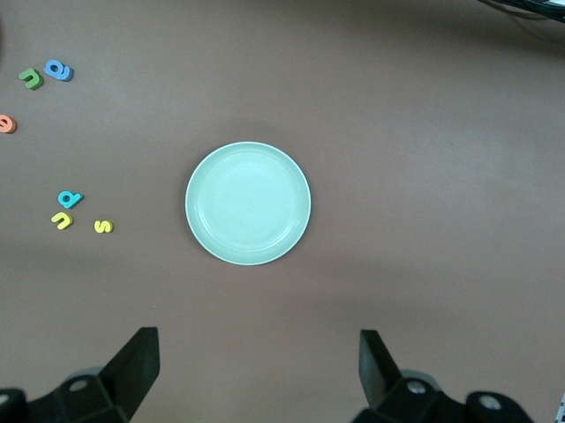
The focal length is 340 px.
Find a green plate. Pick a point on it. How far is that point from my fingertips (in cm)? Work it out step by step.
Where the fingertips would meet: pixel (262, 337), depth ≈ 16.4 cm
Green plate: pixel (248, 203), depth ≈ 56.4 cm
Forward = object depth - fingertip depth = 56.4 - 16.4 = 40.0 cm
Right of the fingertips ≈ -4.9 cm
Down from the fingertips ≈ -7.6 cm
Distance = √(forward² + right² + down²) = √(40.0² + (-4.9)² + (-7.6)²) = 41.0 cm
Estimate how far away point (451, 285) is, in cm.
61.9
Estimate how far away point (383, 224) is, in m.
0.59
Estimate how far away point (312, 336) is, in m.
0.61
